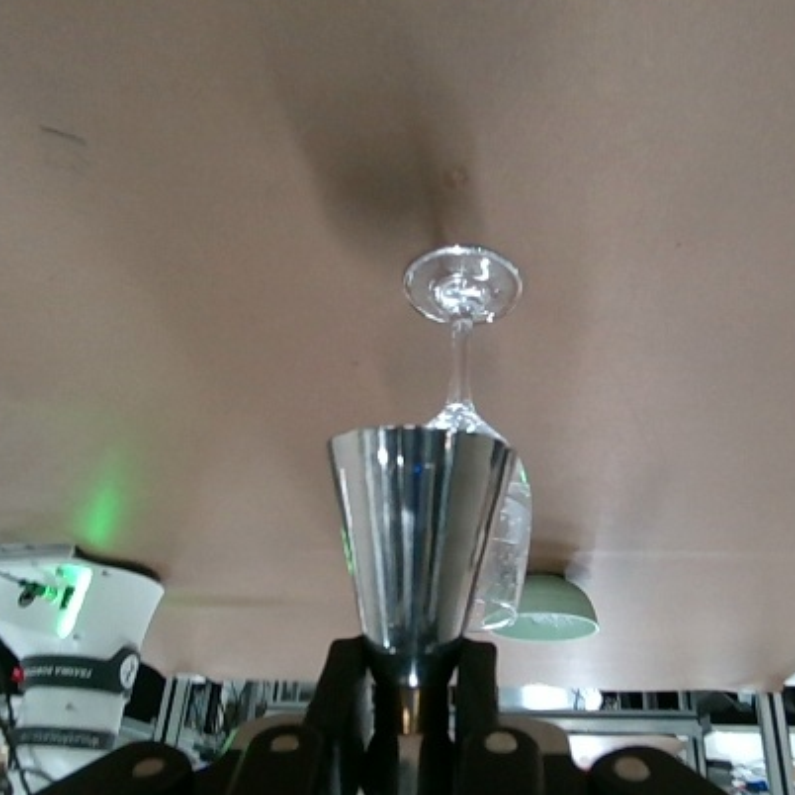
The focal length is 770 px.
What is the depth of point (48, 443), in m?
0.65
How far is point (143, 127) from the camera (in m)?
0.36
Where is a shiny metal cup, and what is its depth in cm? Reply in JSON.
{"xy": [420, 487], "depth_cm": 15.9}
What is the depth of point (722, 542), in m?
0.81
